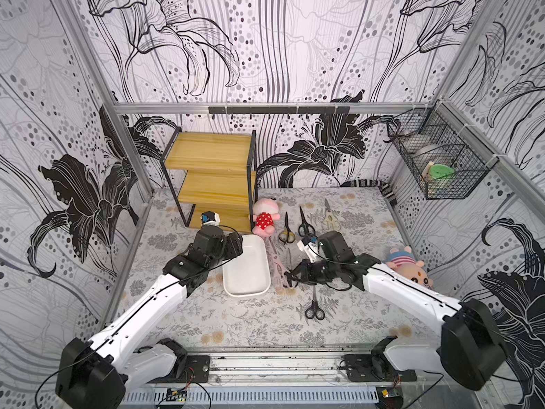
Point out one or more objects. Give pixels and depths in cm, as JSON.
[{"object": "small circuit board", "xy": [177, 396], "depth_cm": 73.9}, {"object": "aluminium base rail", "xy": [225, 368], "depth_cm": 76.8}, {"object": "black yellow connector box", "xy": [387, 397], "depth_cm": 72.6}, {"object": "white vented cable duct", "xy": [345, 394], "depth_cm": 71.1}, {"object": "pink doll with blue hat", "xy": [404, 262], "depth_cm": 91.3}, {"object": "black hook rail", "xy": [212, 109], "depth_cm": 91.9}]
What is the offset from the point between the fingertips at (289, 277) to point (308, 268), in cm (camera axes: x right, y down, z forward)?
4.6, -4.9, -8.4
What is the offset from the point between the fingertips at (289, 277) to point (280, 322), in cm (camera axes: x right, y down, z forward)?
-2.6, 15.9, 3.1
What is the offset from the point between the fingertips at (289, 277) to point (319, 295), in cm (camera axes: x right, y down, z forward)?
12.1, 8.8, 8.8
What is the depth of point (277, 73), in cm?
86.8
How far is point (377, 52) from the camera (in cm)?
81.9
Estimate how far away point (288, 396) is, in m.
0.71
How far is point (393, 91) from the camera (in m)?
0.92
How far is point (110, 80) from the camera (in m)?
0.87
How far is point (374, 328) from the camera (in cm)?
82.8
